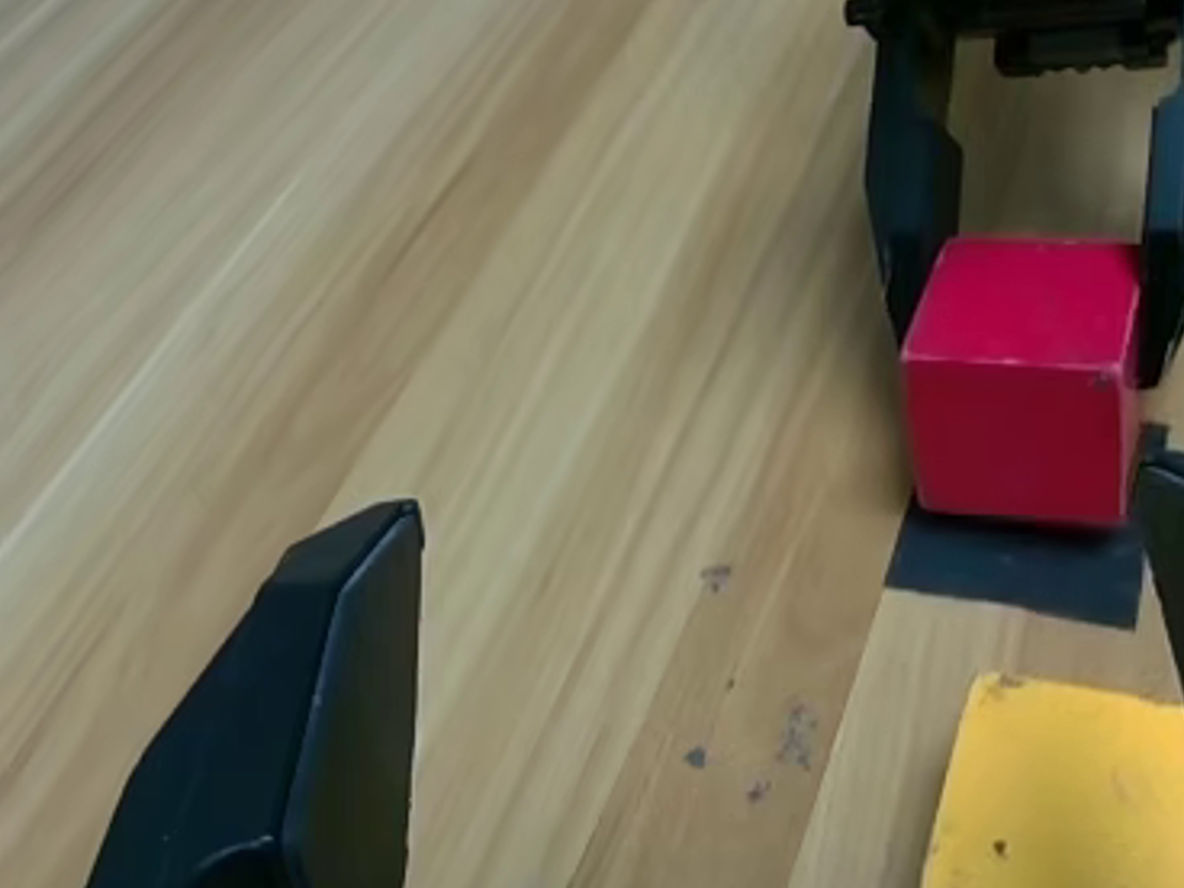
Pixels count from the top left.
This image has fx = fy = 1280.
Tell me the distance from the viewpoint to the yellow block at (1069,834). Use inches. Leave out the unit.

7.2

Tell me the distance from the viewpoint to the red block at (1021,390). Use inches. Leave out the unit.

9.2

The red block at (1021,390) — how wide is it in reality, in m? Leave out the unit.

0.041

